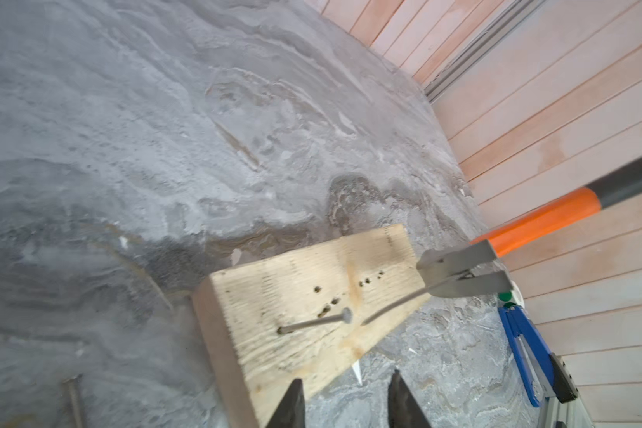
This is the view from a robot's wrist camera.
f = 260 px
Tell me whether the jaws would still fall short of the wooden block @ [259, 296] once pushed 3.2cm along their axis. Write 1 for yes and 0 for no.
1

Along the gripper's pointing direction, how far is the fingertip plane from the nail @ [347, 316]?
Around 4.5cm forward.

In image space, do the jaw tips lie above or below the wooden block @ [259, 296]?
In the shot, the jaw tips are below the wooden block @ [259, 296].

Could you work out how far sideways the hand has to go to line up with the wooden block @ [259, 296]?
Approximately 4.9cm left.

